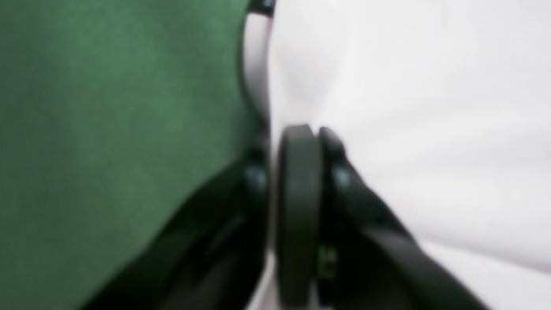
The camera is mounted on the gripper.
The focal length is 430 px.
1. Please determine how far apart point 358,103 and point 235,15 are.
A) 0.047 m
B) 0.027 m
A
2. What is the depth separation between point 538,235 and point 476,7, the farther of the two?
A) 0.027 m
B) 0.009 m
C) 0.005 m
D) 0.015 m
A
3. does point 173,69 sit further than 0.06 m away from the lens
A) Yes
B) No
A
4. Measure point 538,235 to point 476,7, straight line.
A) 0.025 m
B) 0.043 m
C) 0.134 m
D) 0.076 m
D
